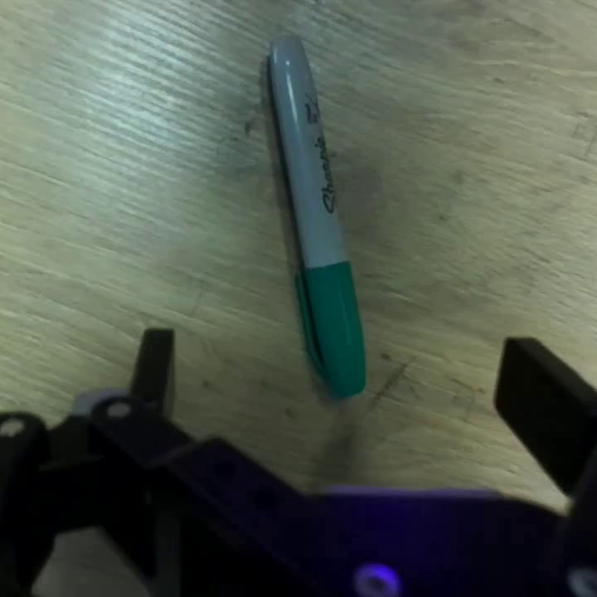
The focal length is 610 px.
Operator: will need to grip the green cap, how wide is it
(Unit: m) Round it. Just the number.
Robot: 0.02
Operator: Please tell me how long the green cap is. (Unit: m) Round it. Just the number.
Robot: 0.05
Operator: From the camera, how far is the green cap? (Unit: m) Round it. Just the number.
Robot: 0.23
